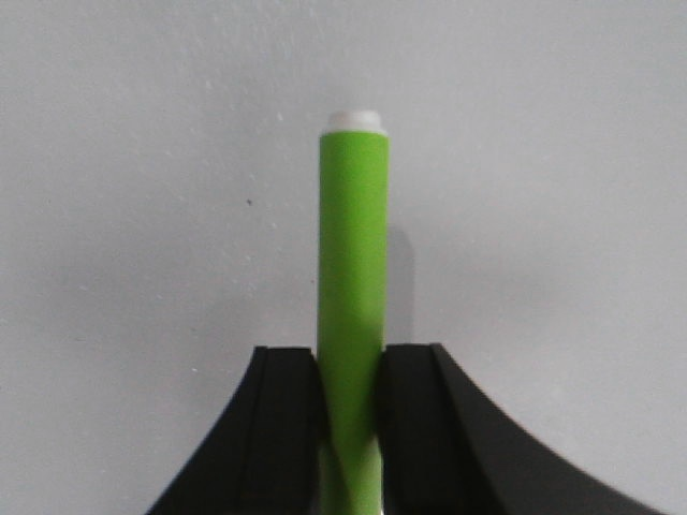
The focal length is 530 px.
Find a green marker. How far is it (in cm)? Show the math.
Pixel: (354, 144)
Opposite edges: (318, 312), (383, 313)
Span in the image = √((383 − 318)² + (313 − 312)²) = 65 px
Real span ≈ 1.3 cm
Depth = focal length × real span / span in the image = 530 × 1.3 / 65 = 10.6 cm
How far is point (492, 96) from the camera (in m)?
0.155
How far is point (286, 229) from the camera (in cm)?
15.7
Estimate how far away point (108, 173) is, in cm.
15.7
